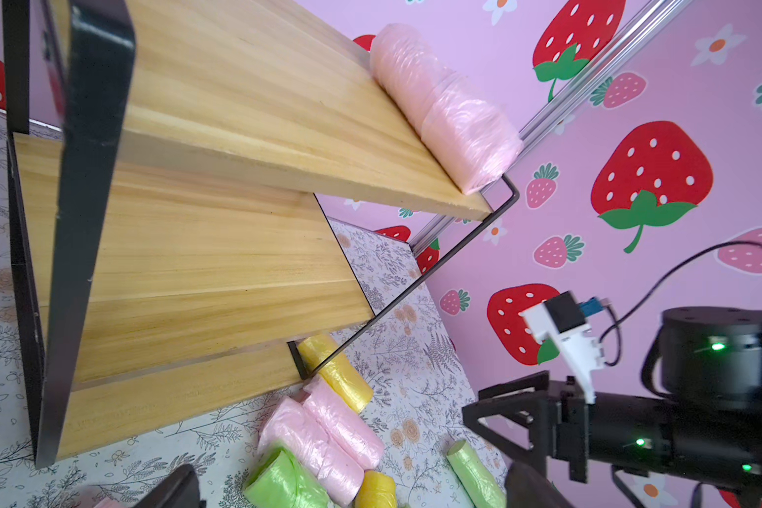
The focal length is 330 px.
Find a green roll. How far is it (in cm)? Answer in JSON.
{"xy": [283, 489], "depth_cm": 35.1}
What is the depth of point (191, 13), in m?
0.149
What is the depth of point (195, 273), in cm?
28.1
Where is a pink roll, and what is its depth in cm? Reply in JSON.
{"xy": [464, 127], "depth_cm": 24.6}
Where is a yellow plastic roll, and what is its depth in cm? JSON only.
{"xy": [316, 347], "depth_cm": 49.4}
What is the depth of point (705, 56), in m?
0.555
